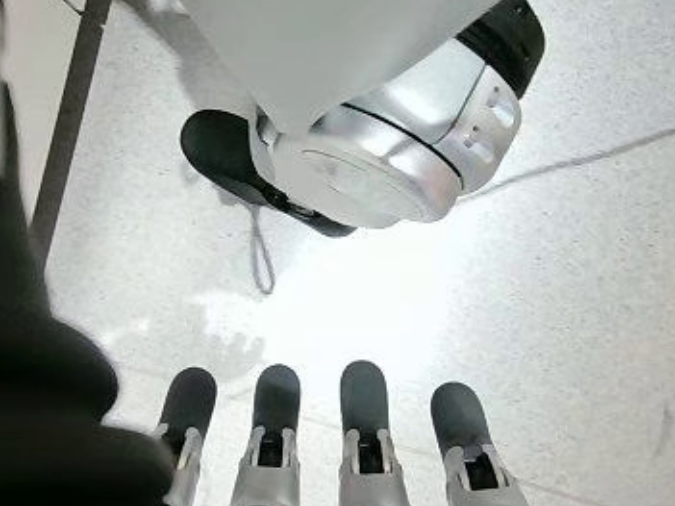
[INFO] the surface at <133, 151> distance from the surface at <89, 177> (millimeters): 46
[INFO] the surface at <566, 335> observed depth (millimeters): 600
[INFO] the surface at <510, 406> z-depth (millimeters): 597
